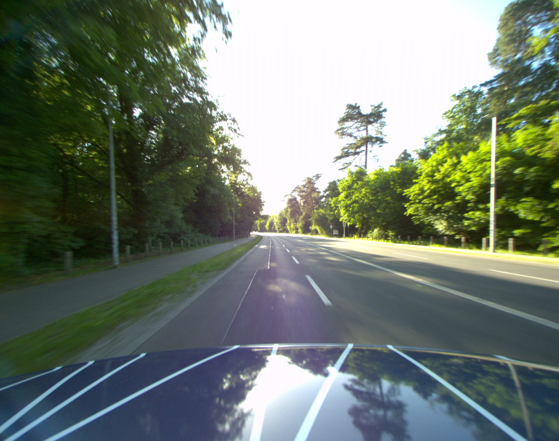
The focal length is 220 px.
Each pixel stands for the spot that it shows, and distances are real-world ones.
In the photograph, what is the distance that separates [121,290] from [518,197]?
2129 centimetres

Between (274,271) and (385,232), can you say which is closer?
(274,271)

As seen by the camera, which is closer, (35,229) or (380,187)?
(35,229)

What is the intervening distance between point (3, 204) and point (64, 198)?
1250 cm

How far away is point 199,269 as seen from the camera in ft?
31.0

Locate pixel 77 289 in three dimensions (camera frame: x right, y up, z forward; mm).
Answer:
(-6090, -2086, 6436)

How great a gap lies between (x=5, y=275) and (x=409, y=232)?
102 feet

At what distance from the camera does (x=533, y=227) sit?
13756 millimetres

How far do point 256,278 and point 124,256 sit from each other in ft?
34.3

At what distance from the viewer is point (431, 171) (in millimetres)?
21984

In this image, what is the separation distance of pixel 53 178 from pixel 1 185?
591cm

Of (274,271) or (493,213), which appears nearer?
(274,271)

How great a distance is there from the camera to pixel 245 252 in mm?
17452

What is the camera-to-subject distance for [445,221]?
62.2 ft

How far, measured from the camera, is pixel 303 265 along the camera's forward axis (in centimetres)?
1061

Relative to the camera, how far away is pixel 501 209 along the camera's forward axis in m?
14.7

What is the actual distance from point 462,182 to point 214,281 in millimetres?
20008

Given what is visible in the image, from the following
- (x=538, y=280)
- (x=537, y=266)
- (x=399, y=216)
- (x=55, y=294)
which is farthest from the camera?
(x=399, y=216)

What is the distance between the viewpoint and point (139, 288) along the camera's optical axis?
21.7ft

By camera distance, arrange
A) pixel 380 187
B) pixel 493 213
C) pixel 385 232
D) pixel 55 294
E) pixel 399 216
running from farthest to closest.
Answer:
pixel 385 232, pixel 380 187, pixel 399 216, pixel 493 213, pixel 55 294

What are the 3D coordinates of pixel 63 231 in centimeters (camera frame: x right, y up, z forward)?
(-1036, -52, 1042)

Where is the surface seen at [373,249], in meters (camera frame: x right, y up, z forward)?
(7.37, -2.30, 17.35)

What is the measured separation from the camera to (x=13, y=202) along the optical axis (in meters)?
6.02
